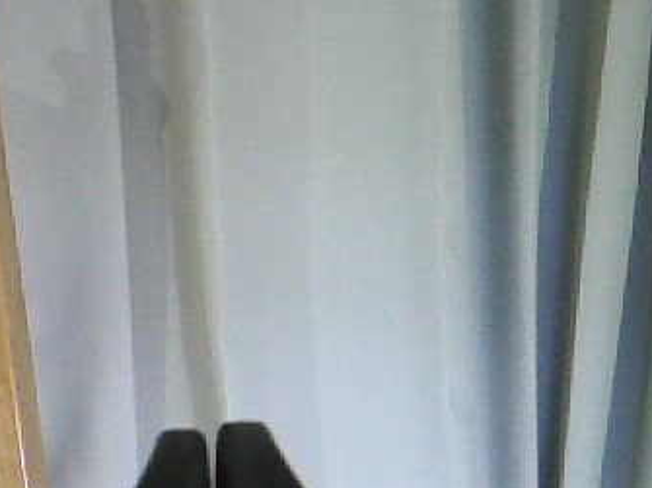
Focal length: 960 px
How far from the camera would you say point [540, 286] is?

~39.2 inches

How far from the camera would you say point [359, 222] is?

~34.1 inches

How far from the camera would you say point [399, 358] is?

~35.1 inches

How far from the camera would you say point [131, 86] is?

~33.2 inches

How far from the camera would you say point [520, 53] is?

~35.9 inches

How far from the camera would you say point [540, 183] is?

~37.5 inches

